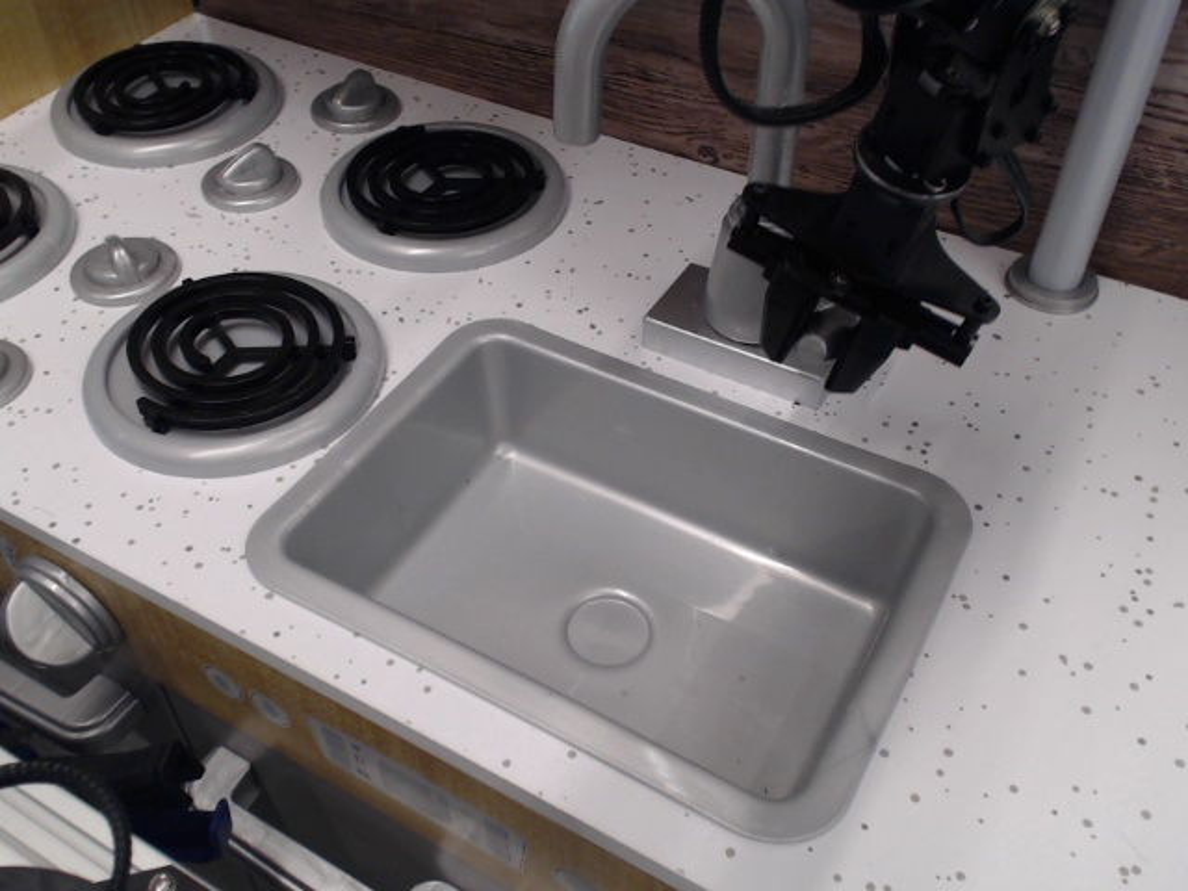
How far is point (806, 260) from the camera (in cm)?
42.8
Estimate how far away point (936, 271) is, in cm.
41.4
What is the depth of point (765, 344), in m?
0.460
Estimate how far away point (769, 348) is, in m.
0.460
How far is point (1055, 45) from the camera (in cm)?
33.1
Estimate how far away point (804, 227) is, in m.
0.418
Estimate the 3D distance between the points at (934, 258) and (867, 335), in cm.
3.7
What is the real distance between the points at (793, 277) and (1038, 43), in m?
0.127
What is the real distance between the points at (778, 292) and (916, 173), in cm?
8.0
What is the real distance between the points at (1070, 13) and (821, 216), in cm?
11.9
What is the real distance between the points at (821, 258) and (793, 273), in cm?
1.7
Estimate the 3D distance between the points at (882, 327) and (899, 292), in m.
0.015
